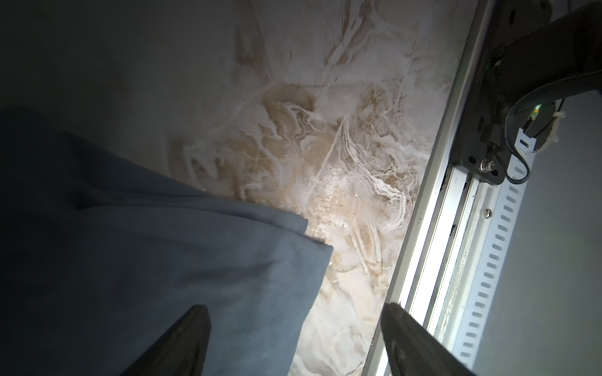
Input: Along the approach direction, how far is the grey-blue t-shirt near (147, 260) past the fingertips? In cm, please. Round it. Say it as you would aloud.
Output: four centimetres
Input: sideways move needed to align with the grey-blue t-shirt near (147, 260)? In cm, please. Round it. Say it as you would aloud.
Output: left by ten centimetres
